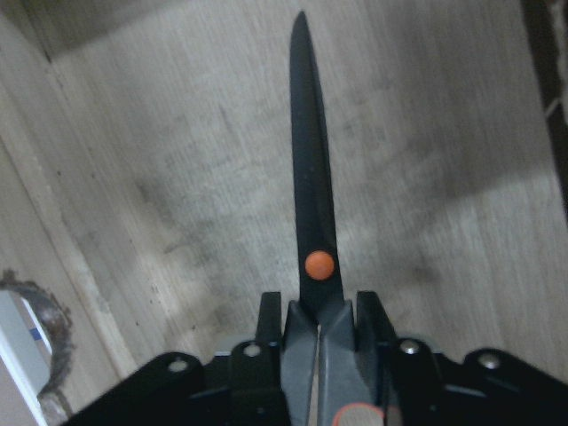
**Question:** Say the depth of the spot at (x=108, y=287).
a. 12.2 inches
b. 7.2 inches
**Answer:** b.

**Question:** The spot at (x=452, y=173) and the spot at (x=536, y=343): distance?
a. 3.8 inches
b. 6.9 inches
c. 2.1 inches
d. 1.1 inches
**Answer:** a.

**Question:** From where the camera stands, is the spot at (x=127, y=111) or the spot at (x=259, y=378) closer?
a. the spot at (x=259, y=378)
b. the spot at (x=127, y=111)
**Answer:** a.

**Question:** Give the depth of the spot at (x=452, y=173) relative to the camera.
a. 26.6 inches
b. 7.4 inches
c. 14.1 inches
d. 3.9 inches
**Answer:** b.

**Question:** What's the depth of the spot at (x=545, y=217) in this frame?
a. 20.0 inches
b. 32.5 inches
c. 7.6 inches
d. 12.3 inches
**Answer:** c.

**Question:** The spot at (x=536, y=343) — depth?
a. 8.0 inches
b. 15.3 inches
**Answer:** a.

